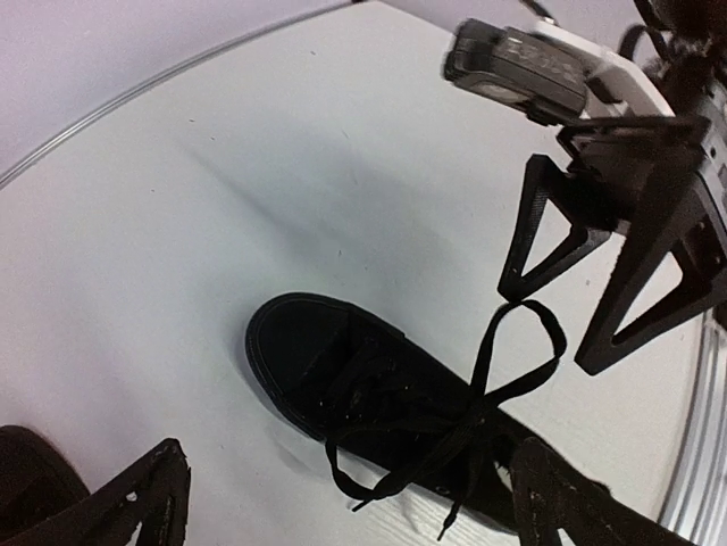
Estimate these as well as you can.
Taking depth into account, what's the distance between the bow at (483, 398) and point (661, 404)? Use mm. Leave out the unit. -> 232
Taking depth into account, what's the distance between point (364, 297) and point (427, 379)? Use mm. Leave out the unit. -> 91
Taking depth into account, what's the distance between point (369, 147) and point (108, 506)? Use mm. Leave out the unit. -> 366
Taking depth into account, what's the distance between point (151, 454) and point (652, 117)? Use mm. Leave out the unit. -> 205
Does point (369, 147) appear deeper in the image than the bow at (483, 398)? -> yep
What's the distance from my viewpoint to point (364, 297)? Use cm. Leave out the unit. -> 28.9
